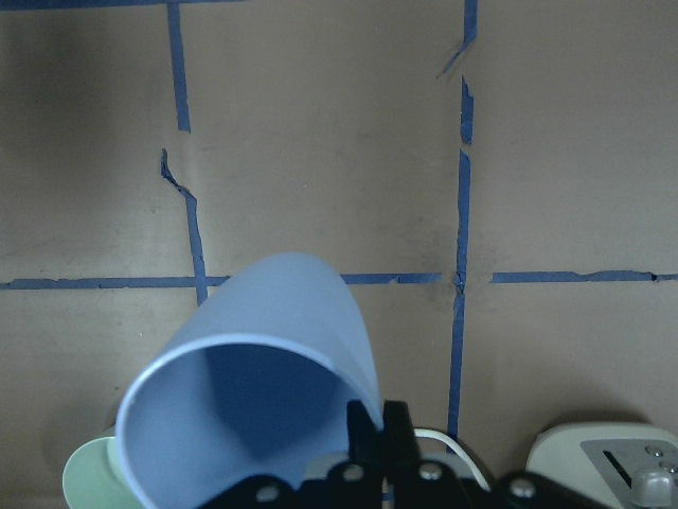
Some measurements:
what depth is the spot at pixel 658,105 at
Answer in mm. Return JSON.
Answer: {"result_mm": 400}
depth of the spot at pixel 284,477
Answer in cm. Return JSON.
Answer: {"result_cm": 17.4}
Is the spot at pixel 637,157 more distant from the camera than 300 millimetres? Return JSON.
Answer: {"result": true}
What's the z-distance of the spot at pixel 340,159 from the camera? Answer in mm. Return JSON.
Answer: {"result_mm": 417}
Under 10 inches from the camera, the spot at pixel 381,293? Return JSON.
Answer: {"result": false}
